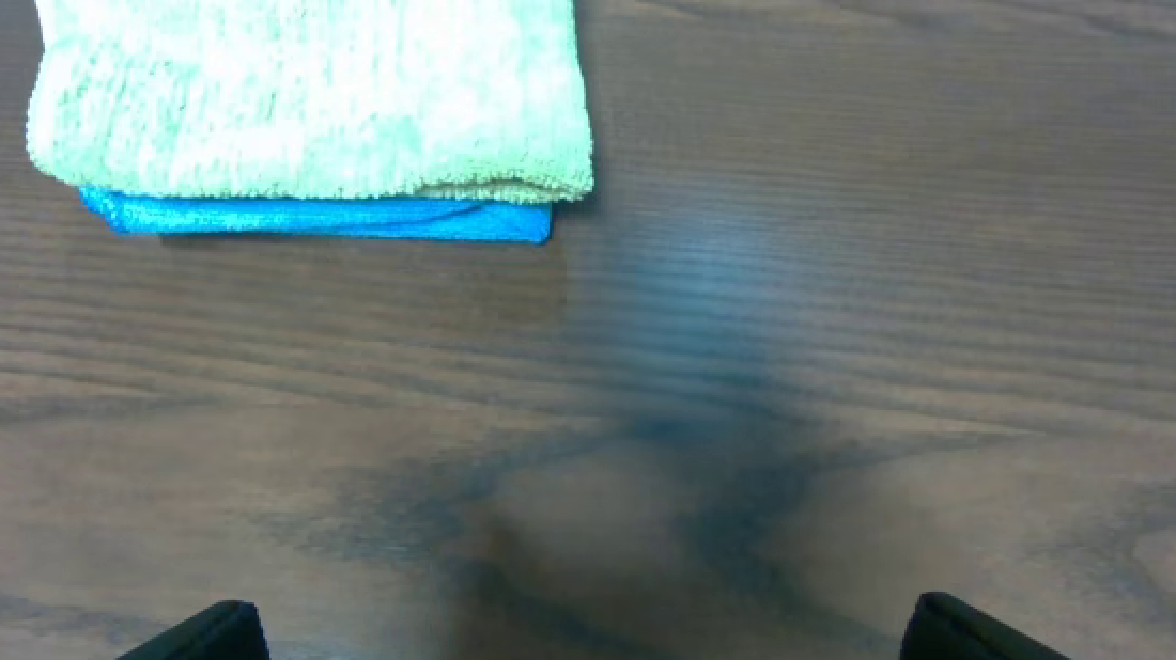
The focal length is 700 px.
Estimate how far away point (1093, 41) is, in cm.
28.2
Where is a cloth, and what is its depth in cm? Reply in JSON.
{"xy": [336, 99], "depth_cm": 20.8}
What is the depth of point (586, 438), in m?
0.211
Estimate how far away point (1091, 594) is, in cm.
19.3
